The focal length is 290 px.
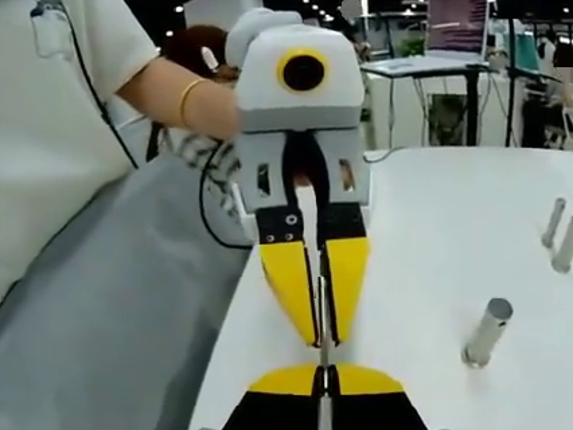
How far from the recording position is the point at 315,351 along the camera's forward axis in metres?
0.216

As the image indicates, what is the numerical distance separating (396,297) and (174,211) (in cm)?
25.2

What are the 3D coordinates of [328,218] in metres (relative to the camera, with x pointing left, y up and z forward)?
(-0.021, -0.002, 0.139)

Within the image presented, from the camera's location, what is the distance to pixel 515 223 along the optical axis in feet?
0.917

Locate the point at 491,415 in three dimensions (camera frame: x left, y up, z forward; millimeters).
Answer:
(-140, -139, 122)

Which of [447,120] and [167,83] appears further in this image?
[447,120]

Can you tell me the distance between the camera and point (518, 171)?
0.383 meters

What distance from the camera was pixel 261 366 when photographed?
21.5 cm

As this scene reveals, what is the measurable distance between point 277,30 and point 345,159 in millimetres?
87

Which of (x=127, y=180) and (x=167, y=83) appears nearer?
(x=127, y=180)

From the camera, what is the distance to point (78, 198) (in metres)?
0.216

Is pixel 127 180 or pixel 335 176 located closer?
pixel 335 176

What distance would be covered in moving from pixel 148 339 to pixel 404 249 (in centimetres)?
28.7

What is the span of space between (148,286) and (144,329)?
4.4 cm

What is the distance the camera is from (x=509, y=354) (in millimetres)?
156

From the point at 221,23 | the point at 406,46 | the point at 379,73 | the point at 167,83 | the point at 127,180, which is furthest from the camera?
the point at 221,23

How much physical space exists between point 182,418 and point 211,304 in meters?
0.142

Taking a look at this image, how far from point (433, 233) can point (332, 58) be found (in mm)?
251

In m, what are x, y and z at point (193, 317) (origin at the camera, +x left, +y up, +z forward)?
(0.108, -0.113, 0.295)

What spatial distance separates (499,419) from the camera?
0.383 ft

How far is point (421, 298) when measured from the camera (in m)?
0.233

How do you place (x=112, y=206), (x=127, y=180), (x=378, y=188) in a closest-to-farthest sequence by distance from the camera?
(x=112, y=206) → (x=127, y=180) → (x=378, y=188)

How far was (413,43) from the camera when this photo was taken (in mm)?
2599
